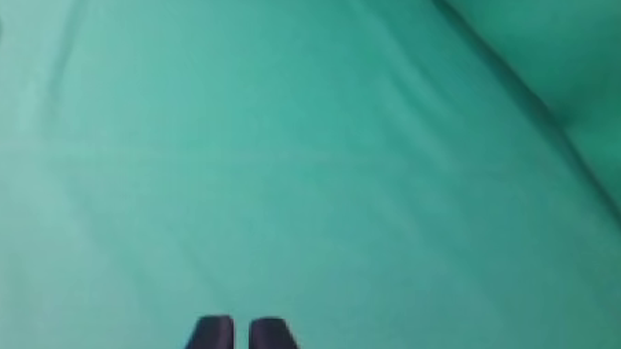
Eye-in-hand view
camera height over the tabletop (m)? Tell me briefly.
It's 0.230 m up.
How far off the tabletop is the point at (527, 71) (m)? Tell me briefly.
It's 0.023 m up.
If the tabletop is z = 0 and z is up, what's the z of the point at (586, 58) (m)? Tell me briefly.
It's 0.059 m up.
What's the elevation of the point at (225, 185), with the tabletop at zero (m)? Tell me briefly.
It's 0.000 m up.
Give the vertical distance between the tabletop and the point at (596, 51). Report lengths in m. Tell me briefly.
Its height is 0.067 m.
